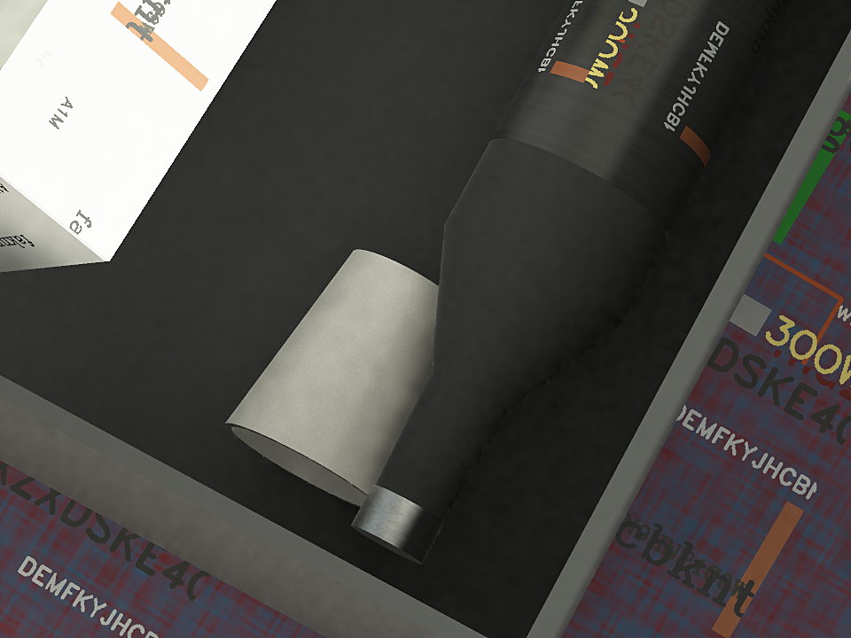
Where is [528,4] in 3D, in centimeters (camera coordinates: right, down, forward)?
(4.2, -12.7, 117.9)

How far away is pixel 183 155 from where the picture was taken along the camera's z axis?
116.6cm

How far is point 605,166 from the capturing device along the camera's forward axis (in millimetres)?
1055

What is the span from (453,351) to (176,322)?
0.139 metres

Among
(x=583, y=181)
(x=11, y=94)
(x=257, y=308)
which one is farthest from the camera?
(x=257, y=308)

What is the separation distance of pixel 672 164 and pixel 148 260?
22.2cm

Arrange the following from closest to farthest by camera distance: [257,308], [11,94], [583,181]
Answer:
1. [11,94]
2. [583,181]
3. [257,308]

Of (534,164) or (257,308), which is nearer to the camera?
(534,164)

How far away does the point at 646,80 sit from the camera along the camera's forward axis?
106.0 centimetres

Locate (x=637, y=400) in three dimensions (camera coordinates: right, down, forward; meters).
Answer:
(0.083, 0.032, 1.144)

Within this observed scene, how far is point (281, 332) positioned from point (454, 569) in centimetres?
11.6

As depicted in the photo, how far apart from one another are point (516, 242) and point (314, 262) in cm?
13.1

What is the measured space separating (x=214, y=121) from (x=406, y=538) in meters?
0.209

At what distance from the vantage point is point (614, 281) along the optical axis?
106.1 centimetres

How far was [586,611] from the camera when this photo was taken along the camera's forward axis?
1129 millimetres

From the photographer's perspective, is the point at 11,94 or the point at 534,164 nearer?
the point at 11,94

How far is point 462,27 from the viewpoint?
1.177 meters

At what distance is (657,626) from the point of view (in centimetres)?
112.8

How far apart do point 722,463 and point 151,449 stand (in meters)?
0.224

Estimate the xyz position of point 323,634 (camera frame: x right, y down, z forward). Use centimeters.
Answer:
(-3.9, 12.1, 112.1)

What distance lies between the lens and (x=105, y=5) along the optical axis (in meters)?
0.928

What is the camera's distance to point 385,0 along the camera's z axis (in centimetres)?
117.9

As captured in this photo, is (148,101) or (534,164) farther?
(534,164)
